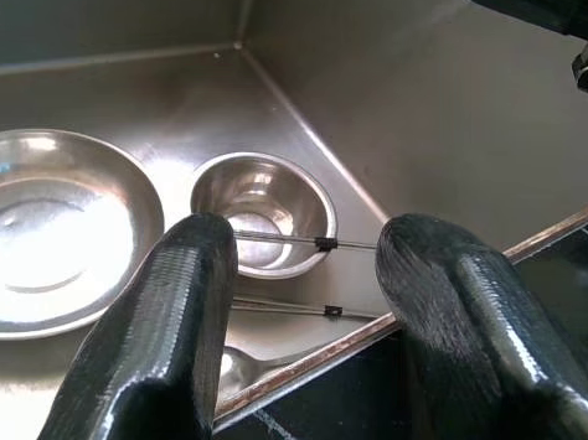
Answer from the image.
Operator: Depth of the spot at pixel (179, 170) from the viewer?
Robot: Approximately 444 mm
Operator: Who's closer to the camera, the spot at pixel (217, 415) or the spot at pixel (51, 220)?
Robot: The spot at pixel (217, 415)
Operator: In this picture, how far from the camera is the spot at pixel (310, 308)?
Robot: Approximately 401 mm
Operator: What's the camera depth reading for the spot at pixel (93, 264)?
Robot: Approximately 367 mm
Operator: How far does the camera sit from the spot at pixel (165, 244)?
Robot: Approximately 78 mm
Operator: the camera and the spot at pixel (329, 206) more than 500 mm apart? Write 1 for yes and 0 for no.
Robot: 0
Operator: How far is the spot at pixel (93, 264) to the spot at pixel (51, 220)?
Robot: Approximately 50 mm
